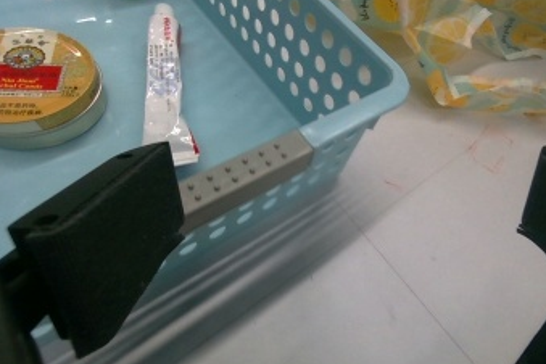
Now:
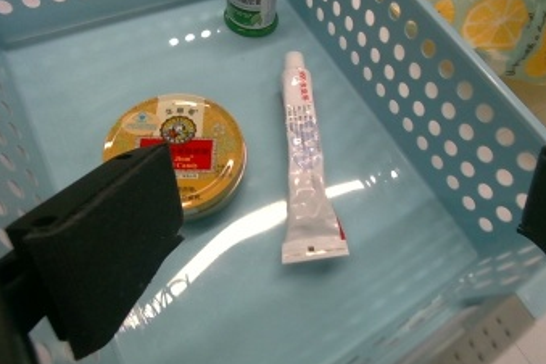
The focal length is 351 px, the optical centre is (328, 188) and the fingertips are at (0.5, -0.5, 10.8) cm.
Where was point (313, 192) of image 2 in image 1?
[168, 114]
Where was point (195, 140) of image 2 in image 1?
[43, 66]
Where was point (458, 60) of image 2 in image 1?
out of view
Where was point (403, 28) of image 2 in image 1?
out of view
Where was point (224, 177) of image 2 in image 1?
[71, 96]
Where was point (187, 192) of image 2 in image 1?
[27, 107]
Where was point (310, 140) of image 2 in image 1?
[169, 72]
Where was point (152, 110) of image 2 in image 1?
out of view
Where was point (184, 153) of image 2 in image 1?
[29, 76]
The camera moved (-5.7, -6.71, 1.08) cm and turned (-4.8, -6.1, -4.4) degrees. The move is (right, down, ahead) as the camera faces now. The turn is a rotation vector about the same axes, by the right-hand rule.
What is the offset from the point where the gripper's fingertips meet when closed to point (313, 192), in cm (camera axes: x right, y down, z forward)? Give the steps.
In image 1: (168, 114)
Lens distortion: small
With the camera's turn undone = (168, 114) rotated by (4.8, 6.1, 4.4) degrees = (215, 76)
Parallax in y = 76 - 192 = -116 px
Pixels from centre = 76 - 188 = -112 px
Depth = (focal length × move down - pixels from centre × move ahead) / parallax = (351 × (-6.71) - (-112) × 1.08) / (-116) = (-2355.21 - (-120.96)) / (-116) = -2234.25 / (-116) = 19.3 cm
Right of the camera = (x - centre x) × depth / focal length = (313 - 328) × 19.3 / 351 = -0.8 cm
Down from the camera = (y - centre y) × depth / focal length = (192 - 188) × 19.3 / 351 = 0.2 cm
From the fingertips = (right, down, depth) - fingertips = (-0.8, 0.2, 19.3) - (0.5, -0.5, 10.8) = (-1.3, 0.7, 8.5) cm
Between the fingers? no
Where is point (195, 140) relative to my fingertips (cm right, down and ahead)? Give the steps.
In image 1: (43, 66)
Lens distortion: small
With the camera's turn undone = (43, 66) rotated by (4.8, 6.1, 4.4) degrees = (102, 23)
Parallax in y = 23 - 140 = -117 px
Pixels from centre = 23 - 188 = -165 px
Depth = (focal length × move down - pixels from centre × move ahead) / parallax = (351 × (-6.71) - (-165) × 1.08) / (-117) = (-2355.21 - (-178.2)) / (-117) = -2177.01 / (-117) = 18.6 cm
Right of the camera = (x - centre x) × depth / focal length = (195 - 328) × 18.6 / 351 = -7.0 cm
Down from the camera = (y - centre y) × depth / focal length = (140 - 188) × 18.6 / 351 = -2.5 cm
From the fingertips = (right, down, depth) - fingertips = (-7.0, -2.5, 18.6) - (0.5, -0.5, 10.8) = (-7.5, -2.0, 7.8) cm
Between the fingers? no
